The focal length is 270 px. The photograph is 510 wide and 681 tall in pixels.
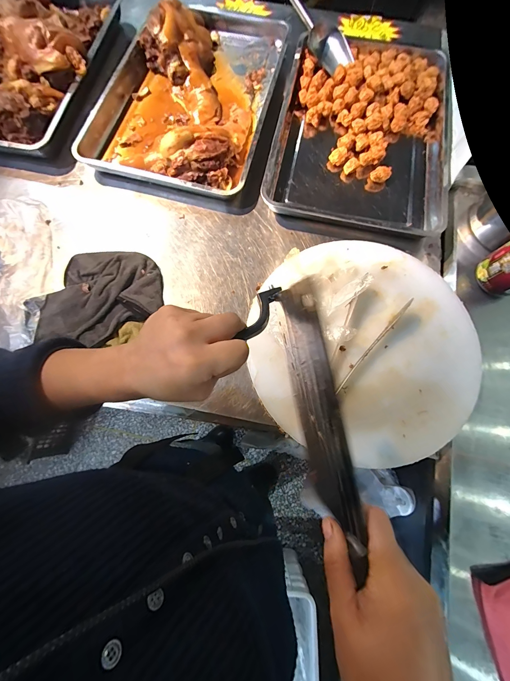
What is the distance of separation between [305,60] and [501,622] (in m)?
1.23

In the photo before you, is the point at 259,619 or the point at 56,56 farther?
the point at 56,56

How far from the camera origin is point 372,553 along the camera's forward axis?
0.17m

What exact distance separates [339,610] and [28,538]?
0.20 m

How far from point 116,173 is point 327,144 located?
51.9 cm

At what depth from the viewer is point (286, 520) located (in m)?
1.18

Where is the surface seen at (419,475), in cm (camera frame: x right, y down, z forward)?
(35.1, 28.9, 58.0)

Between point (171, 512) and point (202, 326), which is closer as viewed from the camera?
point (202, 326)

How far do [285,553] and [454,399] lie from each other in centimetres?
98.2

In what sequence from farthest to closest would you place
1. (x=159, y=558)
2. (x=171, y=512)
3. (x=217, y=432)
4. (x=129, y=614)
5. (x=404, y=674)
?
(x=217, y=432), (x=171, y=512), (x=159, y=558), (x=129, y=614), (x=404, y=674)

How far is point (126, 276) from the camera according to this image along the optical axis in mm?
550

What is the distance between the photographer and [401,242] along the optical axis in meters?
0.62

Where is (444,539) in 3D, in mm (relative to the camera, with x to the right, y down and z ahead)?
(317, 332, 452)

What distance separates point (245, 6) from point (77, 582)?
1.35 meters

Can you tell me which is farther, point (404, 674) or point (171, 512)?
point (171, 512)

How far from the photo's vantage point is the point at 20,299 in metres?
0.53

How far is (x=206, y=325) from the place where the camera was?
0.676ft

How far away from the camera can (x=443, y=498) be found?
476 millimetres

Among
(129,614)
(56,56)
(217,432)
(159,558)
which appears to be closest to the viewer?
(129,614)

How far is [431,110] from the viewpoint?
678 millimetres

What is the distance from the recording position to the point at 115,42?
0.72 meters

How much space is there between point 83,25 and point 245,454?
1.51 m

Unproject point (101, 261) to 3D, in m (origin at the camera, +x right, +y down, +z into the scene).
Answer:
(-0.318, -0.162, 0.559)
